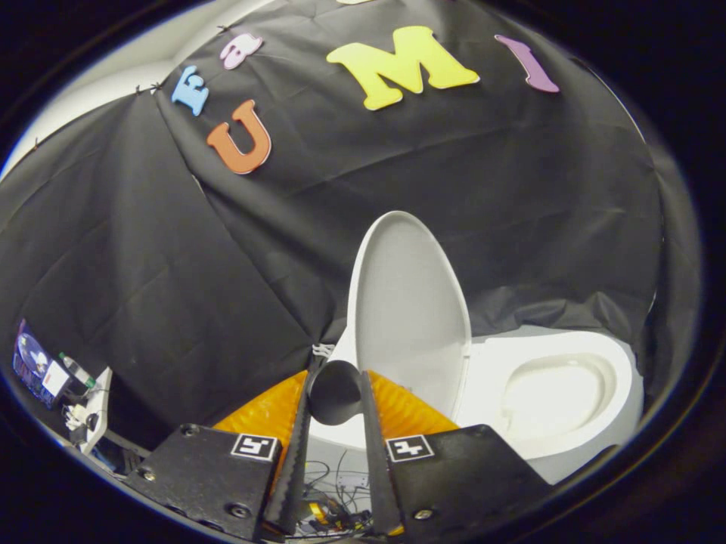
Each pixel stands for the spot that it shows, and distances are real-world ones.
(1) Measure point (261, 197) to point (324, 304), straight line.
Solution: 70.7 centimeters
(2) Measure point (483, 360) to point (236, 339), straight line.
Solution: 110.4 centimeters
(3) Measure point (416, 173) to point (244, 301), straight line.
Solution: 100.5 centimeters
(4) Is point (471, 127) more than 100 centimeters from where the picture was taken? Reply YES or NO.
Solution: NO
